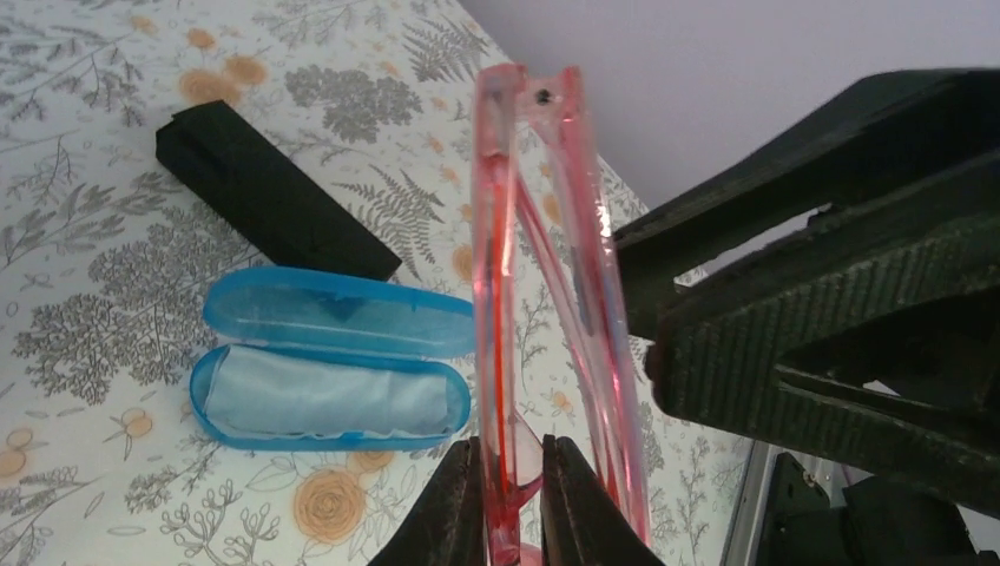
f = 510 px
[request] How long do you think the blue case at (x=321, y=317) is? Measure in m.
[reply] It's 0.150 meters long.
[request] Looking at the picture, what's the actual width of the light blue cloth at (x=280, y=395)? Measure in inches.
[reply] I'd say 1.7 inches.
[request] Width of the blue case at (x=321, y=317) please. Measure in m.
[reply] Best guess: 0.098 meters.
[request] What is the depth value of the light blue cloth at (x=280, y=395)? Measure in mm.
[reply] Somewhere near 289 millimeters.
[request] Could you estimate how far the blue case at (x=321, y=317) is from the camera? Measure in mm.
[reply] Somewhere near 294 millimeters.
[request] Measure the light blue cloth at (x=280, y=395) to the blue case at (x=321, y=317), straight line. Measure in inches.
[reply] I get 1.9 inches.
